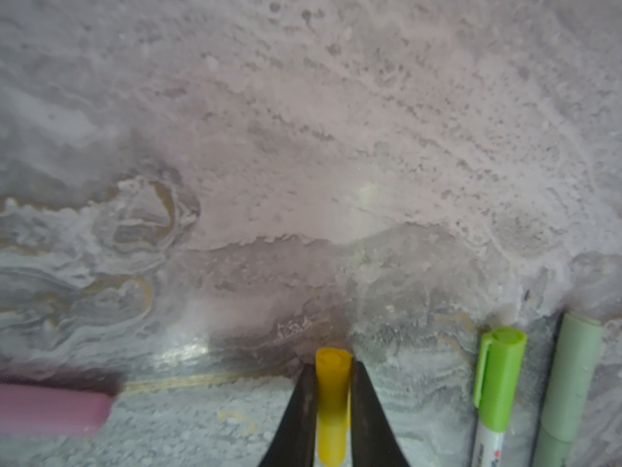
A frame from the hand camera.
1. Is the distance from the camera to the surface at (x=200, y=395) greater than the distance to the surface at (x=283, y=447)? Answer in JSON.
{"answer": true}
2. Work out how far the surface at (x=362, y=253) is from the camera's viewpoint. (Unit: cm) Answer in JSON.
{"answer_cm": 9}
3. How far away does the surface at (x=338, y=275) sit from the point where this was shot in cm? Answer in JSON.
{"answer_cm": 9}
